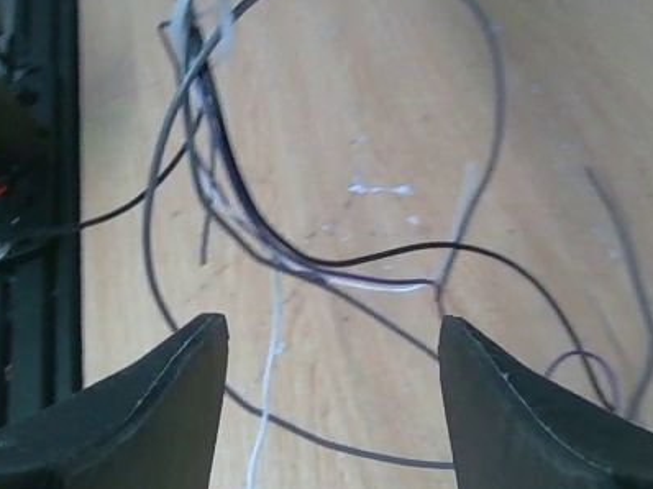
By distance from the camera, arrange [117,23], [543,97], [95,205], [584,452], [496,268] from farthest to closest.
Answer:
[117,23] → [95,205] → [543,97] → [496,268] → [584,452]

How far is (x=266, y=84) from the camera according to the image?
18.83 inches

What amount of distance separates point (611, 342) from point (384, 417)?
117mm

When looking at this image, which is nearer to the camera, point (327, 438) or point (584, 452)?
point (584, 452)

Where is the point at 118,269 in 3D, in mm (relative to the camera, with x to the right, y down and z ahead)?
(-130, 16, 411)

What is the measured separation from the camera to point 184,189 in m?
0.44

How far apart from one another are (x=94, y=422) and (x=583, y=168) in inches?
13.53

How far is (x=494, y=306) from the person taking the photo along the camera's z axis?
1.097ft

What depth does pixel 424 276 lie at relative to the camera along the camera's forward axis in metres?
0.35

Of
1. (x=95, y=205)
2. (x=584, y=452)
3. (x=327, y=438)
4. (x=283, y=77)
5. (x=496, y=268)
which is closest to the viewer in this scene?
(x=584, y=452)

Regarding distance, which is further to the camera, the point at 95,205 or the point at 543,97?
the point at 95,205

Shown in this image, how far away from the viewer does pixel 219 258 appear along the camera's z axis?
1.301ft

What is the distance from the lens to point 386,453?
1.000 ft

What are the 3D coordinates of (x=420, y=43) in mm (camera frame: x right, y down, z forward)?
(68, -145, 463)

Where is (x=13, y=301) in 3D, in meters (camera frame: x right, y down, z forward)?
(-0.198, 0.036, 0.413)

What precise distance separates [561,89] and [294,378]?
249mm

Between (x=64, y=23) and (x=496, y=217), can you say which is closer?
(x=496, y=217)

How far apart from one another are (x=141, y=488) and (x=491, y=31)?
0.43m

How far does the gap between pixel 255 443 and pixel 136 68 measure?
33.8 cm

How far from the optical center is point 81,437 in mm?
79

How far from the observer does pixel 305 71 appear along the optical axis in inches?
18.75

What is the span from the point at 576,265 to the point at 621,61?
159 millimetres

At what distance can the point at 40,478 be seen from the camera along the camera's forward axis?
0.06 m
